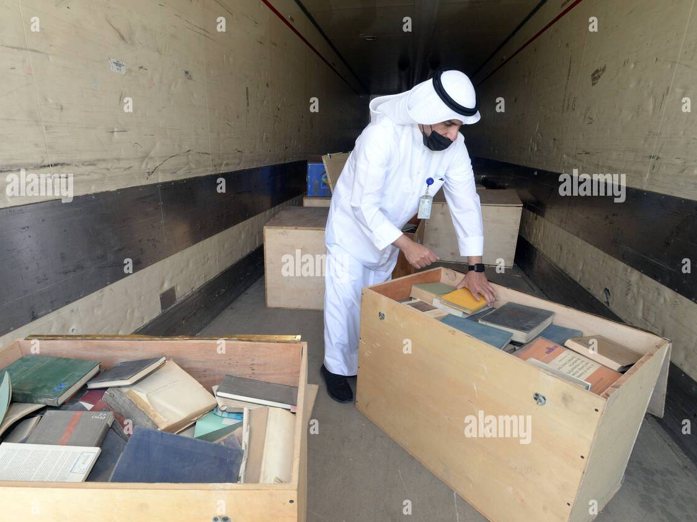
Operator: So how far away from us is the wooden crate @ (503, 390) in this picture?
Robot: The wooden crate @ (503, 390) appears at a camera distance of 4.7 feet.
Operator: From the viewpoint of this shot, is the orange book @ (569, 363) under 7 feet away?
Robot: Yes.
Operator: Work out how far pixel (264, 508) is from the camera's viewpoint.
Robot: Pixel (264, 508) lies at roughly 2.9 feet from the camera.
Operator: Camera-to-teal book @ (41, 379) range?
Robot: In camera coordinates, the teal book @ (41, 379) has a depth of 4.1 feet.
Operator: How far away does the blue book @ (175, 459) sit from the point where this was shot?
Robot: From the lens, the blue book @ (175, 459) is about 3.4 feet away.
